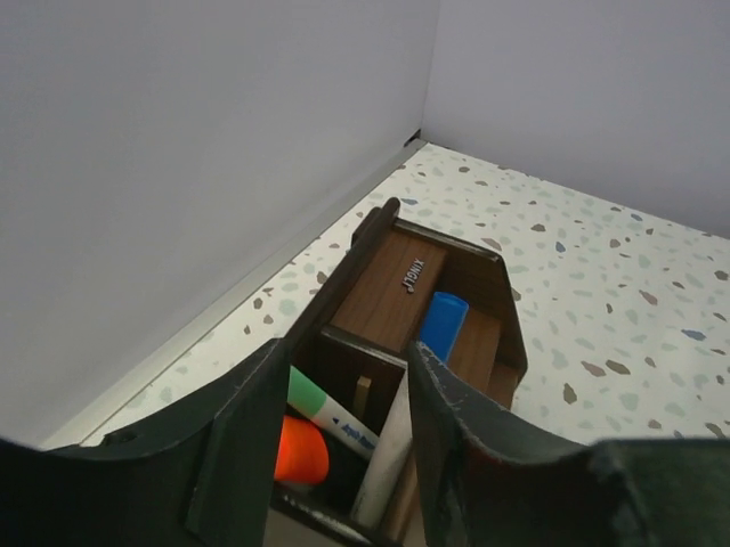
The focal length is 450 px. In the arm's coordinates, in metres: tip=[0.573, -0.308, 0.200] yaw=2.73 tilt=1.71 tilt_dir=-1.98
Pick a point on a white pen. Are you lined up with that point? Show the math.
White pen: at (388, 457)
Where the gripper would land if it went straight down: (347, 462)
Offset right in the picture ≈ 0.017 m
Offset up in the picture ≈ -0.006 m
Picture right, in the arm's axes = (cos(yaw), sin(yaw)) = (cos(2.73), sin(2.73)) = (-0.916, 0.400)
Picture up, in the arm's axes = (-sin(yaw), cos(yaw)) = (-0.400, -0.916)
Move = offset right × picture right + offset up × picture up = 0.017 × (-0.916, 0.400) + (-0.006) × (-0.400, -0.916) = (-0.013, 0.012) m
New position = tip + move = (0.573, -0.308) + (-0.013, 0.012) = (0.560, -0.296) m
Distance to move = √((-0.013)² + 0.012²) = 0.018 m
Lined up (within 0.02 m)? 0.018 < 0.02, so yes
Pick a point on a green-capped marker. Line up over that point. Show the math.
Green-capped marker: at (332, 414)
Where the gripper would land if it went straight down: (347, 462)
Offset right in the picture ≈ -0.007 m
Offset up in the picture ≈ 0.011 m
Picture right, in the arm's axes = (cos(yaw), sin(yaw)) = (cos(2.73), sin(2.73)) = (-0.916, 0.400)
Picture up, in the arm's axes = (-sin(yaw), cos(yaw)) = (-0.400, -0.916)
Move = offset right × picture right + offset up × picture up = -0.007 × (-0.916, 0.400) + 0.011 × (-0.400, -0.916) = (0.002, -0.013) m
New position = tip + move = (0.573, -0.308) + (0.002, -0.013) = (0.575, -0.321) m
Distance to move = √(0.002² + (-0.013)²) = 0.013 m
Lined up already (within 0.02 m)? 0.013 < 0.02, so yes
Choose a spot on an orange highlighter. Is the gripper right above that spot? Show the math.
Orange highlighter: at (302, 450)
Where the gripper would land if it went straight down: (347, 462)
Offset right in the picture ≈ -0.017 m
Offset up in the picture ≈ -0.009 m, after correcting for the viewing angle (in raw pixels, the point is above the landing spot)
Picture right, in the arm's axes = (cos(yaw), sin(yaw)) = (cos(2.73), sin(2.73)) = (-0.916, 0.400)
Picture up, in the arm's axes = (-sin(yaw), cos(yaw)) = (-0.400, -0.916)
Move = offset right × picture right + offset up × picture up = -0.017 × (-0.916, 0.400) + (-0.009) × (-0.400, -0.916) = (0.019, 0.001) m
New position = tip + move = (0.573, -0.308) + (0.019, 0.001) = (0.592, -0.307) m
Distance to move = √(0.019² + 0.001²) = 0.019 m
Lined up (within 0.02 m)? 0.019 < 0.02, so yes
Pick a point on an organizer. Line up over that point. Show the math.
Organizer: at (394, 286)
Where the gripper would land if it went straight down: (347, 462)
Offset right in the picture ≈ 0.023 m
Offset up in the picture ≈ 0.088 m
Picture right, in the arm's axes = (cos(yaw), sin(yaw)) = (cos(2.73), sin(2.73)) = (-0.916, 0.400)
Picture up, in the arm's axes = (-sin(yaw), cos(yaw)) = (-0.400, -0.916)
Move = offset right × picture right + offset up × picture up = 0.023 × (-0.916, 0.400) + 0.088 × (-0.400, -0.916) = (-0.056, -0.071) m
New position = tip + move = (0.573, -0.308) + (-0.056, -0.071) = (0.517, -0.379) m
Distance to move = √((-0.056)² + (-0.071)²) = 0.090 m
Lined up already (within 0.02 m)? 0.090 ≥ 0.02, so no
